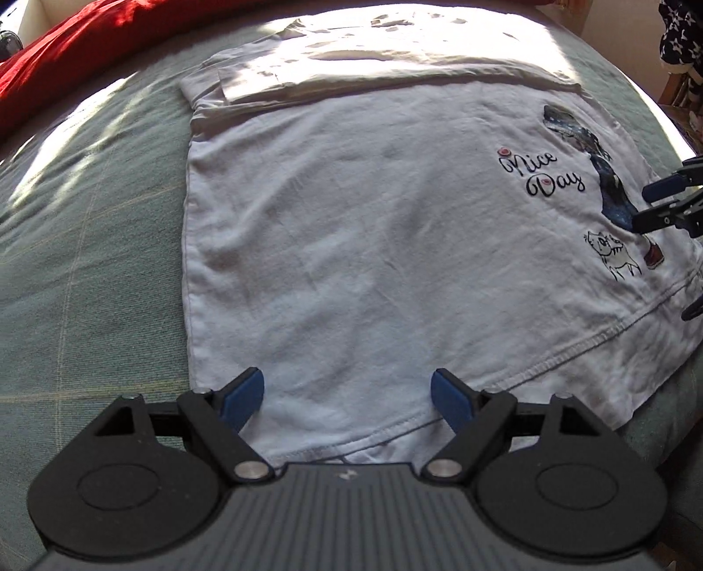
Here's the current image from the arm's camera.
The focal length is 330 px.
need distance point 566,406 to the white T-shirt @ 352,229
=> Somewhere around 149 mm.
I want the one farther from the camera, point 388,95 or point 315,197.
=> Point 388,95 is deeper.
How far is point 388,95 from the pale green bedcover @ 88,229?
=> Estimated: 286 mm.
